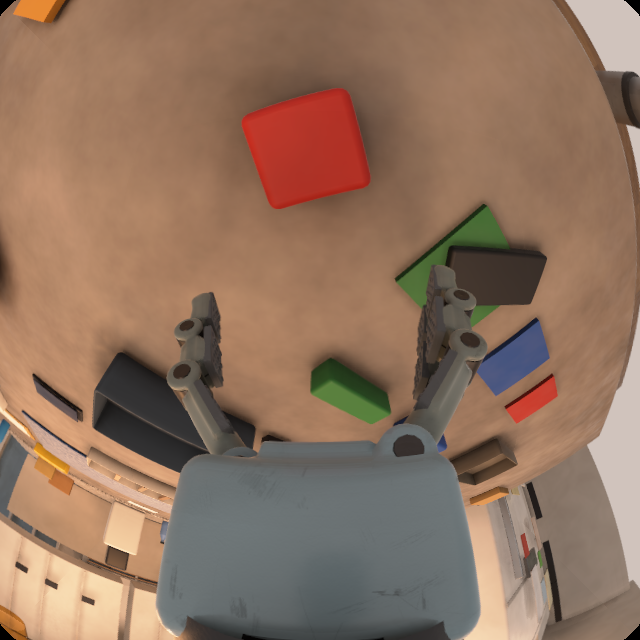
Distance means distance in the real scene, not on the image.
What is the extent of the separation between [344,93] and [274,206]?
6.2 cm

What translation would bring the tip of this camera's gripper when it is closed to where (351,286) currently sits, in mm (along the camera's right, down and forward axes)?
(24, -15, 53)

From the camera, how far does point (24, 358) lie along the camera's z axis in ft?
0.906

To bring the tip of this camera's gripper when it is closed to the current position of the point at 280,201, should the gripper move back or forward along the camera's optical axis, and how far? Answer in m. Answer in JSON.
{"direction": "back", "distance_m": 0.032}

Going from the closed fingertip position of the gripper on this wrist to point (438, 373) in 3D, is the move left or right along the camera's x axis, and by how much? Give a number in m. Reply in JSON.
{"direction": "right", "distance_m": 0.036}

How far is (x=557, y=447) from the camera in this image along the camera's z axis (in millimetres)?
529

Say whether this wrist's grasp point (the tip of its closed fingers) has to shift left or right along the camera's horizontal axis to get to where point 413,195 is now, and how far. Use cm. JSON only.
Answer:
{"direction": "right", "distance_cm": 6.2}

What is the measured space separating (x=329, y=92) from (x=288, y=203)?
55 millimetres

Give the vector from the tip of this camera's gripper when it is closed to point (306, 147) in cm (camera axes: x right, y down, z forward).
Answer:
(-0.6, -6.3, -4.8)

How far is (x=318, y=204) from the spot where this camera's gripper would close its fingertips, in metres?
0.066

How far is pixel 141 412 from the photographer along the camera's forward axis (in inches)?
8.72

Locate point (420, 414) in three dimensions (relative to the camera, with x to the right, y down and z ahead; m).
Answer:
(0.028, 0.026, 0.067)

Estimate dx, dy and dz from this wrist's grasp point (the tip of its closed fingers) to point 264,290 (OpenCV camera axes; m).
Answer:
(-0.043, -0.012, 0.055)

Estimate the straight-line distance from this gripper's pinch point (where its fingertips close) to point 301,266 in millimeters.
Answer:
53

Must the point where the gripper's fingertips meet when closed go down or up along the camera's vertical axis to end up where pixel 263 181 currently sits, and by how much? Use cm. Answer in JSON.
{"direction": "up", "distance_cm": 5.2}

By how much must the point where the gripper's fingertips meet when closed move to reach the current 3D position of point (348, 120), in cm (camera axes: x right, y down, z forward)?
(1.2, -7.4, -5.6)

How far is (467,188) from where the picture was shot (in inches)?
5.83

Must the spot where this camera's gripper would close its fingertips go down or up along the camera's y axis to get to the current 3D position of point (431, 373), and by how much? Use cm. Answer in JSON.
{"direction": "down", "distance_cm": 3.4}

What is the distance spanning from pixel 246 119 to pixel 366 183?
2.41 inches

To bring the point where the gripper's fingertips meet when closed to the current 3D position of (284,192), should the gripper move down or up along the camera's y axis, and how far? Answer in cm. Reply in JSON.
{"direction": "up", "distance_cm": 4.7}
